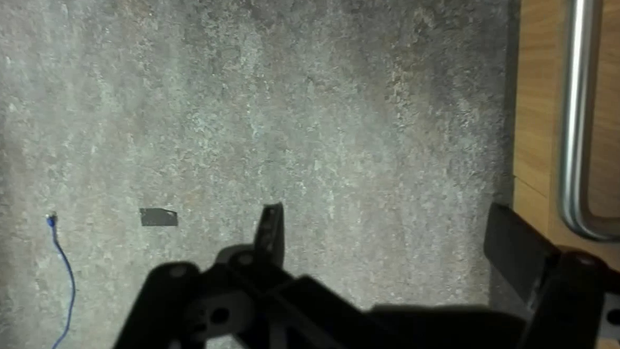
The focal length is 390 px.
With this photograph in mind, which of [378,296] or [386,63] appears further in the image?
[378,296]

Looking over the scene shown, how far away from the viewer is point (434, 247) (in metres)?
0.936

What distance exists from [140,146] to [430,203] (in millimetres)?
724

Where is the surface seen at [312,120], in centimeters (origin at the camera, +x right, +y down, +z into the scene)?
(0.5, -12.5, 89.7)

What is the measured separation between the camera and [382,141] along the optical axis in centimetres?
88.9

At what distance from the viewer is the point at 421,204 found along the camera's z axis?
2.997 feet

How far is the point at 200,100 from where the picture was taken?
36.18 inches

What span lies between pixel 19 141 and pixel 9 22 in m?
0.291

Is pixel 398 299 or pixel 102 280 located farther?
pixel 102 280

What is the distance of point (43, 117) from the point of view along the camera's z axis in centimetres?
97.5

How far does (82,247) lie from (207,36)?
26.48 inches

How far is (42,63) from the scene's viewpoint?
0.937 metres

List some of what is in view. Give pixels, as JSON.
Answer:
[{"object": "blue cable", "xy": [73, 287]}]

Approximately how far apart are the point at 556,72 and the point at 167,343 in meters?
0.670

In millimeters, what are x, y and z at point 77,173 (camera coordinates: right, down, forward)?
(-605, -3, 1006)

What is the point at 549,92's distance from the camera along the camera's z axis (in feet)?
1.990

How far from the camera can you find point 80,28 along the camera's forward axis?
903mm

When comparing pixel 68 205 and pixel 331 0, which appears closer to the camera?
pixel 331 0
